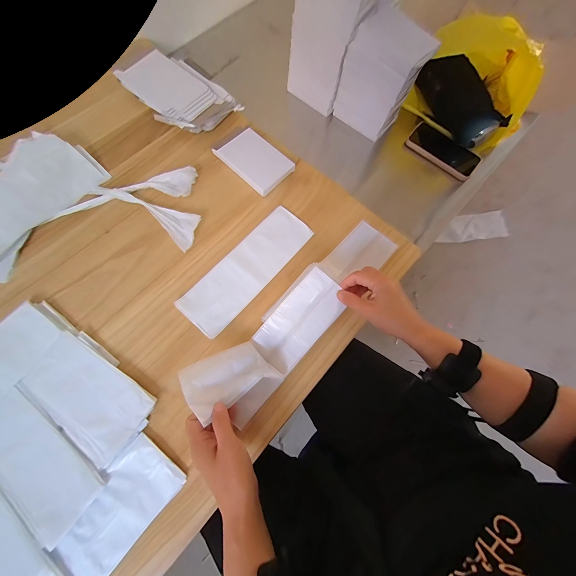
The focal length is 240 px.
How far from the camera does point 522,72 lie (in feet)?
1.518

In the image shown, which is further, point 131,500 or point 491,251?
point 491,251

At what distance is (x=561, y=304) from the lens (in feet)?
3.499

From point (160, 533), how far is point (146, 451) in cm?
10.2

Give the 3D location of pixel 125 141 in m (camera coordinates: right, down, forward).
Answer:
(-0.333, -0.301, 0.497)

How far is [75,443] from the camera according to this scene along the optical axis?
0.328 meters

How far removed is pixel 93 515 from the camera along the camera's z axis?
0.310 m

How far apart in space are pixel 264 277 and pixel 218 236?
113mm

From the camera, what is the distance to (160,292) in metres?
0.403

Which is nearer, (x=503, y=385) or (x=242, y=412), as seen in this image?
(x=503, y=385)

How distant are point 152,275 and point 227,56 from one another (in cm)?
73.8

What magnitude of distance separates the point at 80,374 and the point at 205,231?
0.930 ft

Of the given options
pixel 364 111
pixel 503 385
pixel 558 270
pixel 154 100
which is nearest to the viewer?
pixel 503 385

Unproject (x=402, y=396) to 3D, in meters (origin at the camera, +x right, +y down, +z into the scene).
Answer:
(0.178, 0.169, 0.377)

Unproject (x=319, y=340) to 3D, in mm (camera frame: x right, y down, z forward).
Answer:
(51, 85, 388)

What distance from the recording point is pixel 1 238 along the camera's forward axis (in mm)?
398

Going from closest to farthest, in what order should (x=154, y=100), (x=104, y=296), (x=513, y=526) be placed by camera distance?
(x=513, y=526) < (x=104, y=296) < (x=154, y=100)

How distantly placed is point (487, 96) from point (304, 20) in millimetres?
411

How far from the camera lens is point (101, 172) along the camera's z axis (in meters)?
0.450

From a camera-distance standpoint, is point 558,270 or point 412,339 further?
point 558,270

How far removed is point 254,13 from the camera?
0.664 m

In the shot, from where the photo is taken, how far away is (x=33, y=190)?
1.361 ft

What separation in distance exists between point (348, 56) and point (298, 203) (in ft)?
0.995
